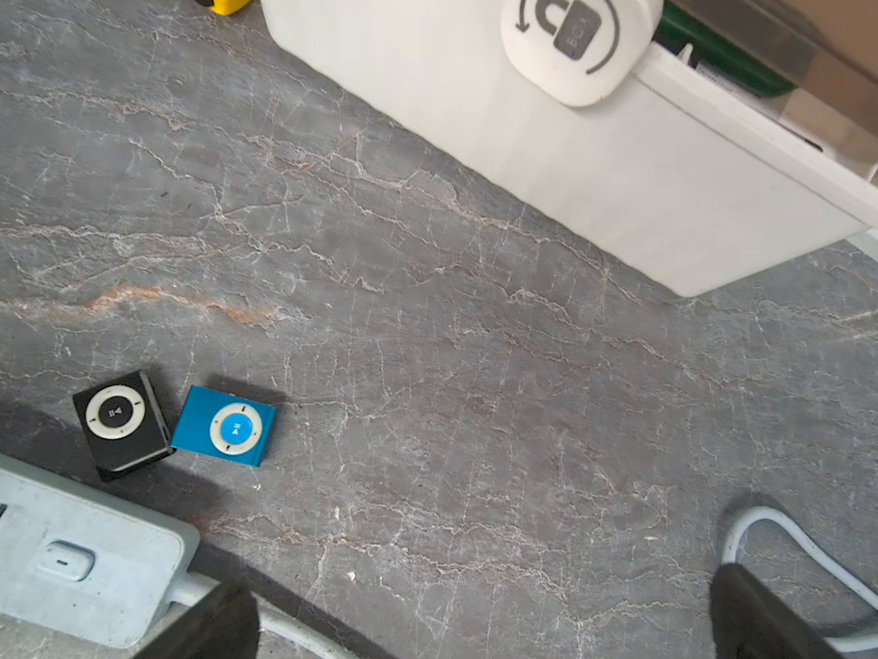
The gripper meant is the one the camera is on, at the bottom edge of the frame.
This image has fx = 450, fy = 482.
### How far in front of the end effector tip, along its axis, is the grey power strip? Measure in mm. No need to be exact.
The grey power strip lies ahead of the gripper tips, along the gripper axis, by 63 mm.

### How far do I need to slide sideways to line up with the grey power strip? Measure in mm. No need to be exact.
The horizontal offset in the image from the tool tip to the grey power strip is 186 mm left.

